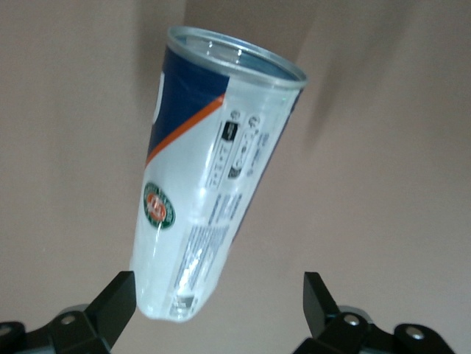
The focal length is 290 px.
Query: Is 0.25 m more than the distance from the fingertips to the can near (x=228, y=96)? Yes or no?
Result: Yes
